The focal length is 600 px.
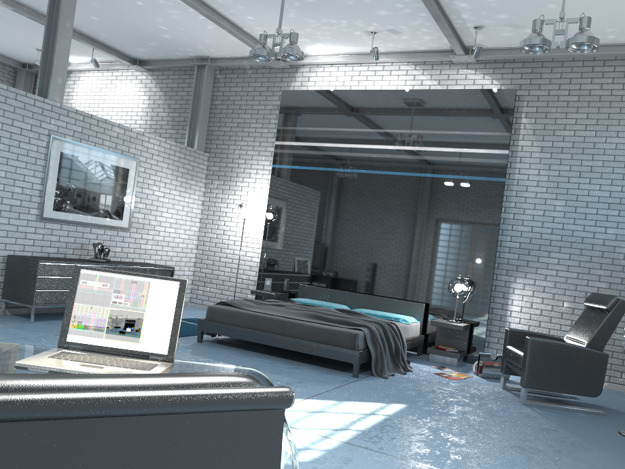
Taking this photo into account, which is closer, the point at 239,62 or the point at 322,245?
the point at 322,245

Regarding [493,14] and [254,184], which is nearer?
[493,14]

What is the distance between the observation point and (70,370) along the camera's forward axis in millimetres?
1669

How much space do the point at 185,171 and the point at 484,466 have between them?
6.87m

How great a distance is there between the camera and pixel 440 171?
7.93 m

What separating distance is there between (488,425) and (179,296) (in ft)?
11.2

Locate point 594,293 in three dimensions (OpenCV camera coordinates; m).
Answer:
(2.83, 0.60, 6.05)

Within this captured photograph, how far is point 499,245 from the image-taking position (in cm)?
767

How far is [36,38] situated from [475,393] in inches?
342

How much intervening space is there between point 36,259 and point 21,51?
5947 millimetres

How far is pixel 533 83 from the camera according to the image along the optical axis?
7650 millimetres

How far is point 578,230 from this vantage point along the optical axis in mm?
7275

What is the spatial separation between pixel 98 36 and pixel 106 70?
5.72 feet

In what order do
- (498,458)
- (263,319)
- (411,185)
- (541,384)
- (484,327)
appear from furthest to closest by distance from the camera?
1. (411,185)
2. (484,327)
3. (263,319)
4. (541,384)
5. (498,458)

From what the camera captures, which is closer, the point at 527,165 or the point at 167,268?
the point at 527,165

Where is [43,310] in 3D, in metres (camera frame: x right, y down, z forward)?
(-3.23, 0.91, 7.21)

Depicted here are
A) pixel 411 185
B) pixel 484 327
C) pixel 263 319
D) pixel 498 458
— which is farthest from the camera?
pixel 411 185

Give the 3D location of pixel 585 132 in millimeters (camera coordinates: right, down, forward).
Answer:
(3313, -1241, 7332)

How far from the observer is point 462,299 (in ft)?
25.1

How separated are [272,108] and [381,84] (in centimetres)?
177

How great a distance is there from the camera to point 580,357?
5.49 m

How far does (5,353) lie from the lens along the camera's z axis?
6.08ft

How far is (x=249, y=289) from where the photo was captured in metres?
9.25
